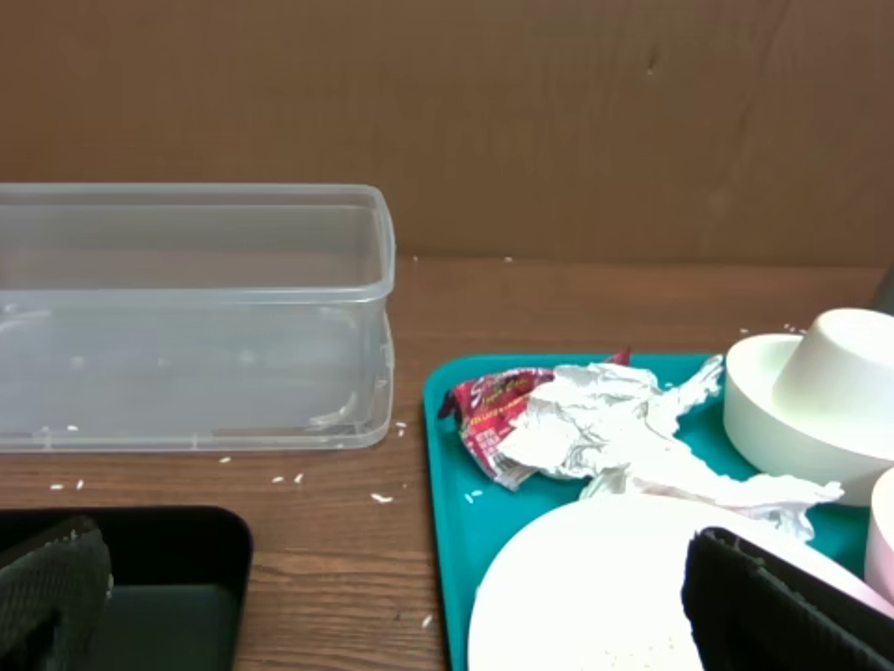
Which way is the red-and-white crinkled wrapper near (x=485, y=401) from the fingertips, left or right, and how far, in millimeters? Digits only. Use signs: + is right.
+51
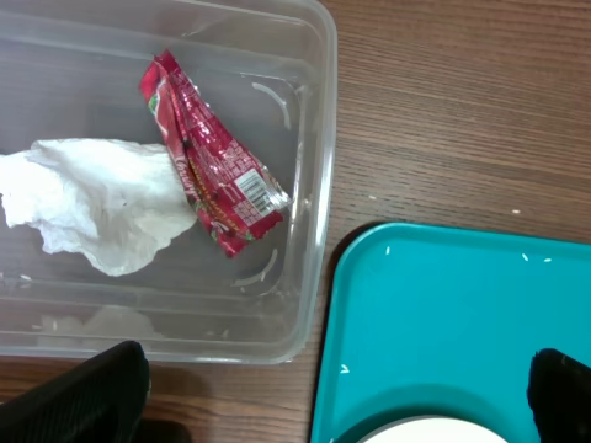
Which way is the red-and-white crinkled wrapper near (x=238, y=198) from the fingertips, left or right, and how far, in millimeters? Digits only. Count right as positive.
-71
